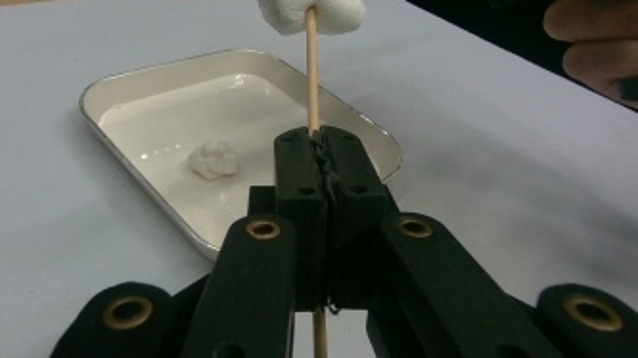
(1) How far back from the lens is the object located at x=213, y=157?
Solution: 0.224 meters
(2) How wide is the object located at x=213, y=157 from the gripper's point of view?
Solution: 0.026 meters
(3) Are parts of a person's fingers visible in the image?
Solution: Yes, at the upper right.
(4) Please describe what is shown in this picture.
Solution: A black gripper holds a thin wooden stick with a white object at its far end, near a shallow tray on a pale surface.
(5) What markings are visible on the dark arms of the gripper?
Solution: The arms bear round, brass-coloured rings around holes.
